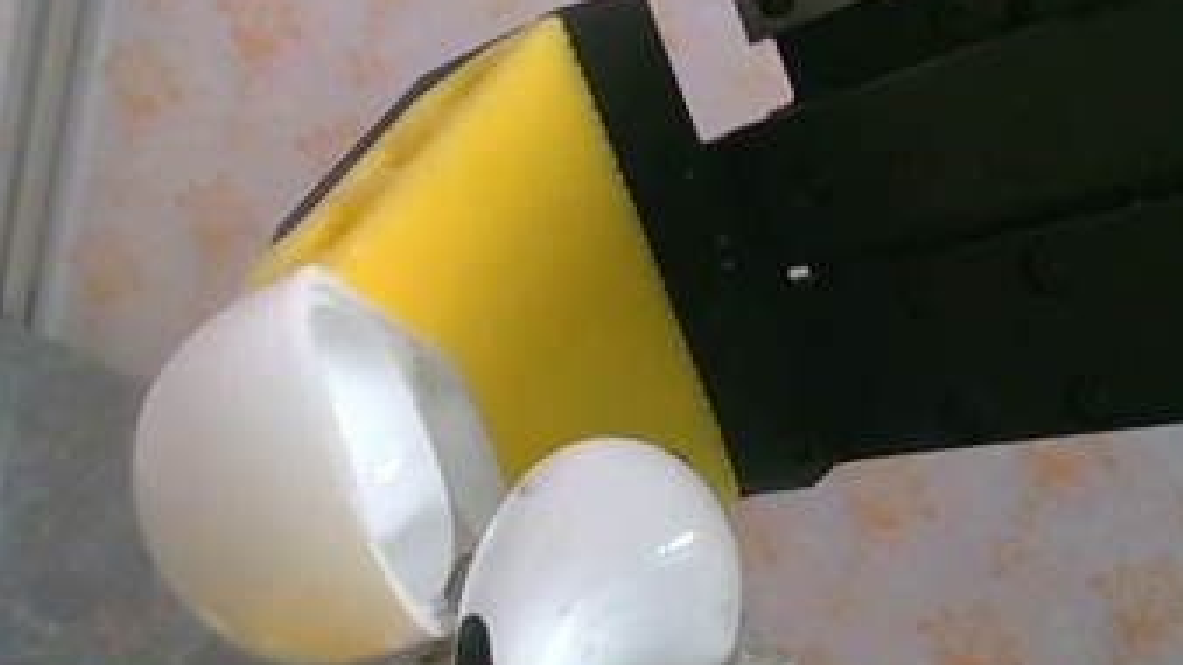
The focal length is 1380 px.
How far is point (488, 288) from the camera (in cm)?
13.2
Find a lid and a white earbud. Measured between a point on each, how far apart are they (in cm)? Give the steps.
Lid: at (316, 474), depth ≈ 8.4 cm
White earbud: at (603, 572), depth ≈ 6.9 cm
Offset in the image plane ≈ 1.8 cm
Depth offset = 8.4 − 6.9 = 1.5 cm
Total distance = √(offset in the image plane² + depth offset²) = √(1.8² + 1.5²) = 2.3 cm
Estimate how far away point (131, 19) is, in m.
0.82
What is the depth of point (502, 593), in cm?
6.9
